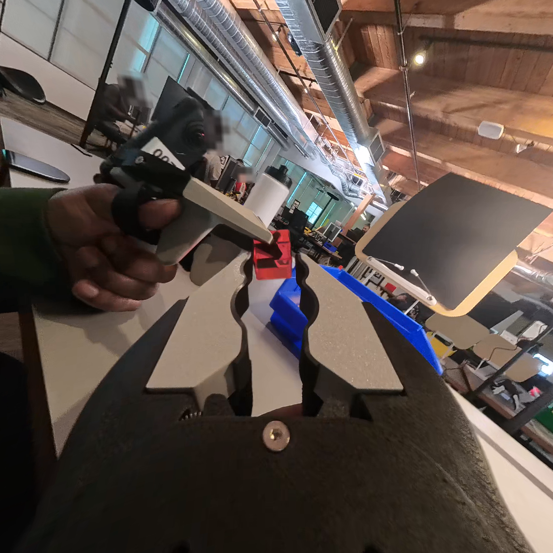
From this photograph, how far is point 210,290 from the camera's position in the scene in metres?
0.100

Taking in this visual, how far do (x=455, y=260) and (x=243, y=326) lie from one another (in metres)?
0.715

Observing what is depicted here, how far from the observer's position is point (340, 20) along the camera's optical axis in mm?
2692

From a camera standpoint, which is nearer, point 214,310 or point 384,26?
point 214,310

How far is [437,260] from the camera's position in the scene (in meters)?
0.627

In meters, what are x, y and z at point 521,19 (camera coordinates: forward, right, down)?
(1.724, 1.823, -1.908)

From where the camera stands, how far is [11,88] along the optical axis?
1.282 ft

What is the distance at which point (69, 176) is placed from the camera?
394mm

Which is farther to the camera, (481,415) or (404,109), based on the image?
(404,109)

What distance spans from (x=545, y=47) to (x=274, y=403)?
3786 mm

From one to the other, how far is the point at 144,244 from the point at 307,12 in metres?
3.160

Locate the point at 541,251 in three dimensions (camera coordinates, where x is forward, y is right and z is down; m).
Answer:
(4.436, 5.063, -0.471)

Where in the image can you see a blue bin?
[386,311]

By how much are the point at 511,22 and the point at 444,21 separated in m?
0.511

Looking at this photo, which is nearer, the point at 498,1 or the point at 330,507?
the point at 330,507

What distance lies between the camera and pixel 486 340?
66.08 inches

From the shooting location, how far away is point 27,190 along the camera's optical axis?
170 millimetres

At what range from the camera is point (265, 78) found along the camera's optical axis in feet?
15.240

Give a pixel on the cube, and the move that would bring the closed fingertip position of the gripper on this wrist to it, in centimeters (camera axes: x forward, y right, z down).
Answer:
[272,257], offset (-0.3, -0.2, 0.2)
